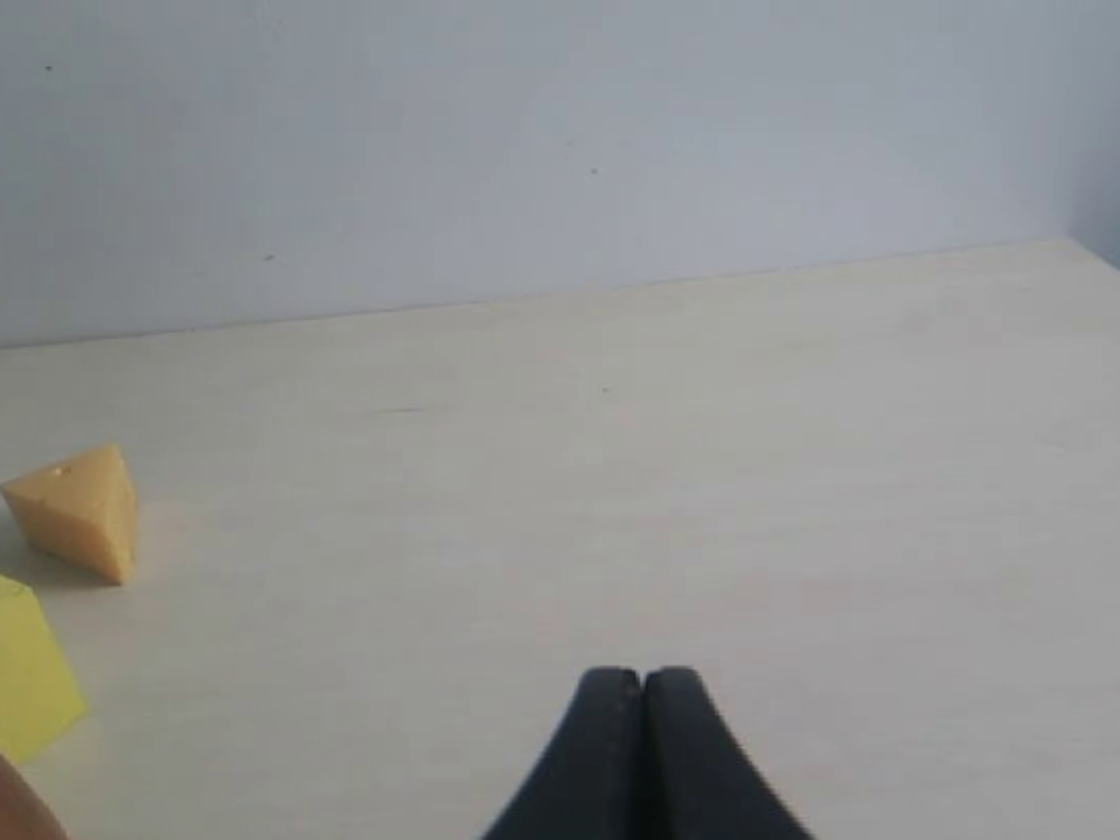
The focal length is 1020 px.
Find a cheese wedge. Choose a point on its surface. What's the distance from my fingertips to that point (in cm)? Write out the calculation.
Where the fingertips would meet: at (646, 745), depth ~ 12.0 cm
Cheese wedge: at (75, 510), depth ~ 41.6 cm
Ahead = object depth - fingertip depth = 41.6 - 12.0 = 29.6 cm
Right of the fingertips ~ -22.6 cm
Down from the fingertips ~ -1.3 cm
Straight-line distance = sqrt(ahead**2 + right**2 + down**2) = sqrt(29.6**2 + (-22.6)**2 + (-1.3)**2) = 37.3 cm
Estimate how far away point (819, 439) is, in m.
0.502
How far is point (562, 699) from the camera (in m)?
0.362
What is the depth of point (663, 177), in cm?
65.1
